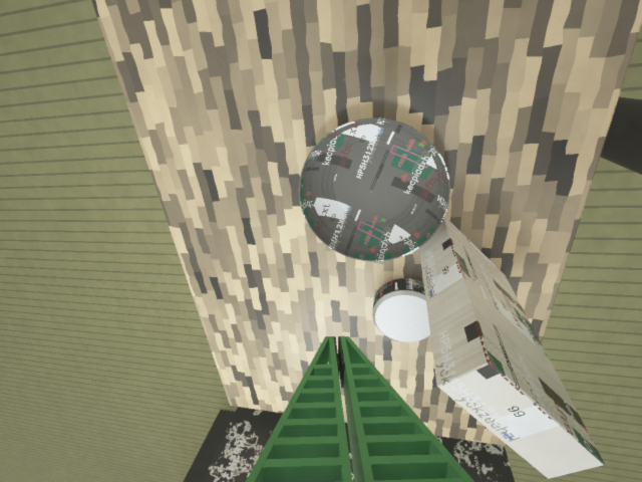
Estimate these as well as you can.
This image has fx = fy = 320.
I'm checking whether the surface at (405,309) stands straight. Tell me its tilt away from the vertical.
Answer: 90 deg
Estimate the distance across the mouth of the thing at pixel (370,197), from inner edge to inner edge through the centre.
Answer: 15.3 centimeters
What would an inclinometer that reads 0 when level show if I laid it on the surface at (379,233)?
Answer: 33 deg
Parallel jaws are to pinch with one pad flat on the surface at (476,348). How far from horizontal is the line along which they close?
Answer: 0 deg
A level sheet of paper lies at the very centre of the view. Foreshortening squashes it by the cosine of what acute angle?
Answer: 31 deg
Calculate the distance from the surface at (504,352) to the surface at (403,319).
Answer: 20.1 centimeters
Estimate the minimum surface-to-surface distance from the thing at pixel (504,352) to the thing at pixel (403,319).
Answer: 3.9 centimeters
